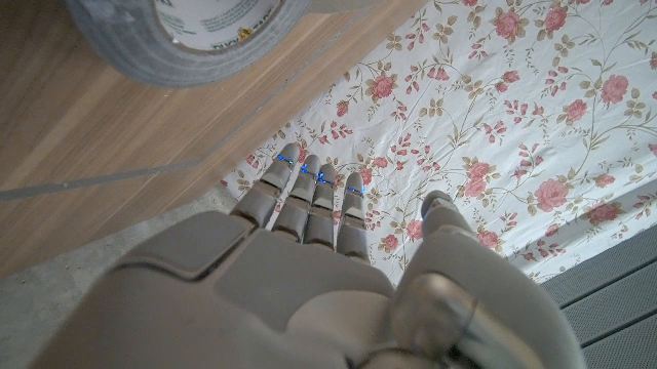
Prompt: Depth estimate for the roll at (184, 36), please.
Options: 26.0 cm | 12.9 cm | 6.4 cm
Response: 12.9 cm

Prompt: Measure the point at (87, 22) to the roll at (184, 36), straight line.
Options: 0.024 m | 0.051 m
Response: 0.051 m

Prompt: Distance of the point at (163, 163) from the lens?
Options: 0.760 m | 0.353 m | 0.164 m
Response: 0.353 m

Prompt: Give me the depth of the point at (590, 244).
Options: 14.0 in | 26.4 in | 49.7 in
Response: 26.4 in

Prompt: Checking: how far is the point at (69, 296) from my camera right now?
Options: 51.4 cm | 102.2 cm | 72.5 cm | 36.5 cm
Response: 36.5 cm

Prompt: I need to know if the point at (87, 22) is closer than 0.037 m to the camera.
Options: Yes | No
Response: No

